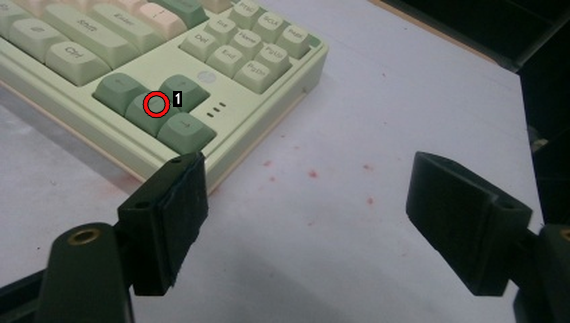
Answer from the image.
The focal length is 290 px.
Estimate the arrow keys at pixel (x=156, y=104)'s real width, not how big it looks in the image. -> 1.7 cm
